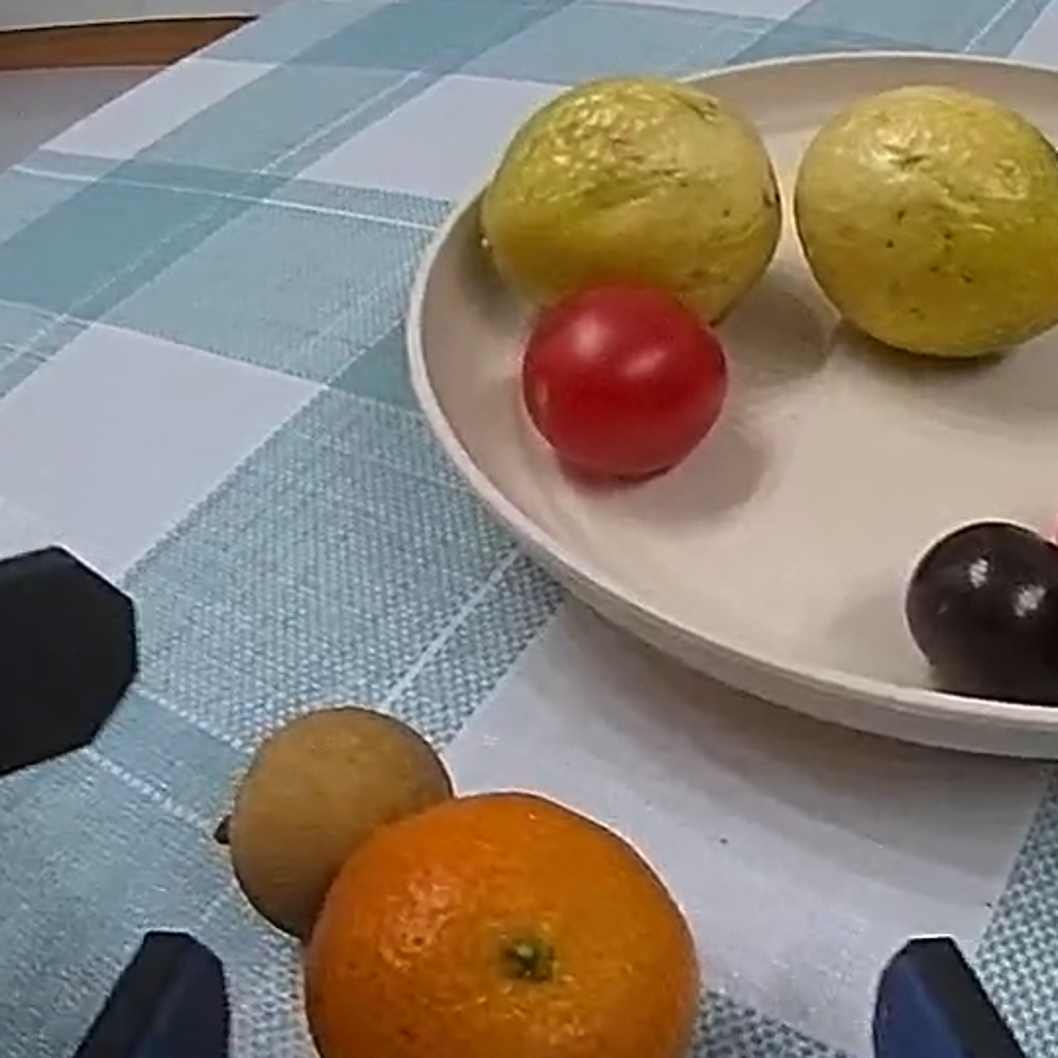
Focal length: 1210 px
If the small tan longan-like fruit at x=335, y=813 were pushed sideways until it fit snugly against the orange at x=502, y=990, which way would it travel in the photo, left or right? Right
Is the small tan longan-like fruit at x=335, y=813's center x pixel coordinate less than the red fruit at x=624, y=384's? Yes
